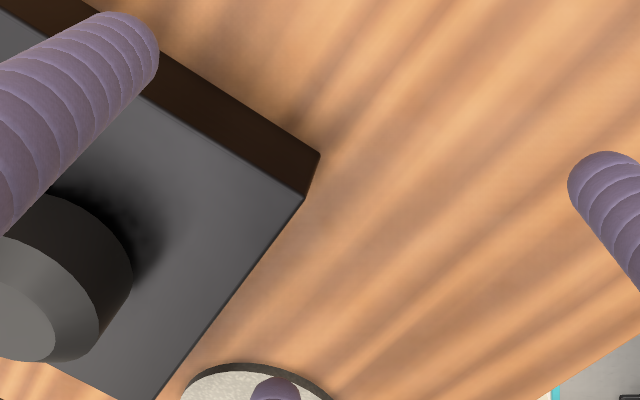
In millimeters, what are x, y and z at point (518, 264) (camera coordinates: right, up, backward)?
(83, -27, -218)

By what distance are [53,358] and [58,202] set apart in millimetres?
55

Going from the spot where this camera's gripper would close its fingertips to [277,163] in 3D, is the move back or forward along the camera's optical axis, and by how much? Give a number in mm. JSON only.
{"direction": "forward", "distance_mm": 41}

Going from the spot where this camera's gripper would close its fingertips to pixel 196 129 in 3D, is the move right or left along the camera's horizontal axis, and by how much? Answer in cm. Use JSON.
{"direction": "left", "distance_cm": 4.4}

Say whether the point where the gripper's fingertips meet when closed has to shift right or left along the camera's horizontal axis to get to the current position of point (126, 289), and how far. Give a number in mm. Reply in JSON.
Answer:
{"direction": "left", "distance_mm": 78}

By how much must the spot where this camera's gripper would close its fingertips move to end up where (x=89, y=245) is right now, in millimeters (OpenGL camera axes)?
(-84, -10, -39)

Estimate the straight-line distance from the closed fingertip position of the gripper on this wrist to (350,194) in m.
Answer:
0.073

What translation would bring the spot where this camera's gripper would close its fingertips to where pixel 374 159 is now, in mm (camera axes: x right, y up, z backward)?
(17, 22, -62)

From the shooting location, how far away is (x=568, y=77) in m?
0.175

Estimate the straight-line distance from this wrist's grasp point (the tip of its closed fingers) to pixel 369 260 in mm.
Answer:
93

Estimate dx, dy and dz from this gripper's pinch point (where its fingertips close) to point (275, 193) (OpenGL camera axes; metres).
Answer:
(-0.019, 0.008, -0.036)

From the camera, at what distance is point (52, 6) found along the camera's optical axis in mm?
174

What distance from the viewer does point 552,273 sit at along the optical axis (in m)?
0.217

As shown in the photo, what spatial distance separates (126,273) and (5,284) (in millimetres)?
41

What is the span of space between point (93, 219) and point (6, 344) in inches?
2.02

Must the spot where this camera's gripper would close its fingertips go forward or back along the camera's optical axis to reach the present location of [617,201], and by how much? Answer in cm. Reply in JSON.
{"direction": "back", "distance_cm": 3.3}

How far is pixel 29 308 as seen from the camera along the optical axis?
0.551ft

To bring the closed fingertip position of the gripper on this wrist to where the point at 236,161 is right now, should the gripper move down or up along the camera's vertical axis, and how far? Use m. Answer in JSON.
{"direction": "up", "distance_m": 0.019}

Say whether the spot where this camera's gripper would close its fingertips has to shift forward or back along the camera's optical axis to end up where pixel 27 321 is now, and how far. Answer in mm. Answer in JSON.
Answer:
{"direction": "forward", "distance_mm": 31}

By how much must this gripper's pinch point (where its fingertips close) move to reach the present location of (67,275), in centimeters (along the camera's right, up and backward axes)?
(-8.6, -1.8, -2.8)
